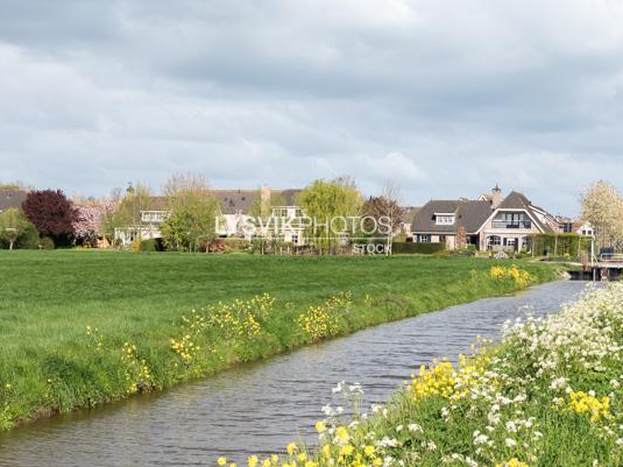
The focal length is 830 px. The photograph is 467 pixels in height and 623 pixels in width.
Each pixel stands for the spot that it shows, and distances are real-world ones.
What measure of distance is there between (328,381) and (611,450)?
36.4 ft

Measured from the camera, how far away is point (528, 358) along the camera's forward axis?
574 inches

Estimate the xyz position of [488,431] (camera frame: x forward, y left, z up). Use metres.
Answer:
(10.07, -2.15, -2.41)

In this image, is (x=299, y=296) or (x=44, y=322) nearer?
(x=44, y=322)

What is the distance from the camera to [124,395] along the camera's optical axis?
18.1 m

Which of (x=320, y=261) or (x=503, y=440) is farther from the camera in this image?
(x=320, y=261)

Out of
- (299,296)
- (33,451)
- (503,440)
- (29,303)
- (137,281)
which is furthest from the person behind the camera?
(137,281)

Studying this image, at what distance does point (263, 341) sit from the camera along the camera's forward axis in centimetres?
2461

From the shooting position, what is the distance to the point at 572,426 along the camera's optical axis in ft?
35.0

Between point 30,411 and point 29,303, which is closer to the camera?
point 30,411

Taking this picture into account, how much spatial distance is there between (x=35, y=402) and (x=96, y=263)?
45.2 m

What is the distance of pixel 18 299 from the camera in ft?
97.3

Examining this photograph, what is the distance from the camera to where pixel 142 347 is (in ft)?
64.9

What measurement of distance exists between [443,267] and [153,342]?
52829 millimetres

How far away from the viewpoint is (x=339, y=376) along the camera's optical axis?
20.7 m

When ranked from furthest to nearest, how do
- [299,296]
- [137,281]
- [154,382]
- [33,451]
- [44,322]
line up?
1. [137,281]
2. [299,296]
3. [44,322]
4. [154,382]
5. [33,451]

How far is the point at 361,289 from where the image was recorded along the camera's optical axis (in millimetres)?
39995

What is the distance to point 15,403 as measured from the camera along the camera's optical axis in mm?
15394

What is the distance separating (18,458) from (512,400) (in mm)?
7811

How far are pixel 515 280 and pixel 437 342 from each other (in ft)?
121

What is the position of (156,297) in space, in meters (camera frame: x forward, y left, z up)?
(31.97, 5.97, -2.47)

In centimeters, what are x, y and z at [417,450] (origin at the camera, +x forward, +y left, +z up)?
(1009, -129, -264)

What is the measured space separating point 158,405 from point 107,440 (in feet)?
9.46
